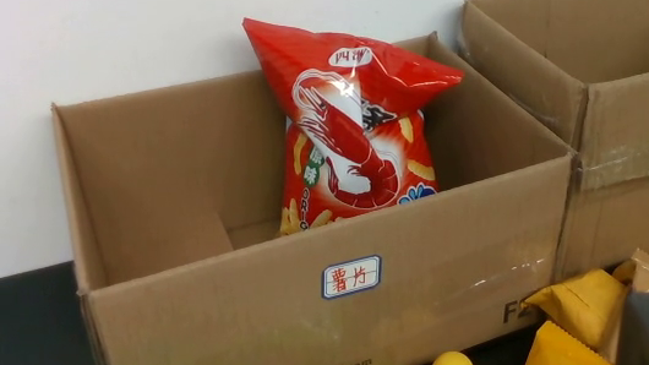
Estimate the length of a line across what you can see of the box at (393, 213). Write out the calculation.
Real size ≈ 31.1 cm
Edges: (76, 273), (567, 181)
Size in the image = √((567 - 76)² + (273 - 181)²) = 500 px
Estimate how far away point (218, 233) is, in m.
0.63
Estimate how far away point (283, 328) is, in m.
0.43
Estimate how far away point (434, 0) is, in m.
0.65
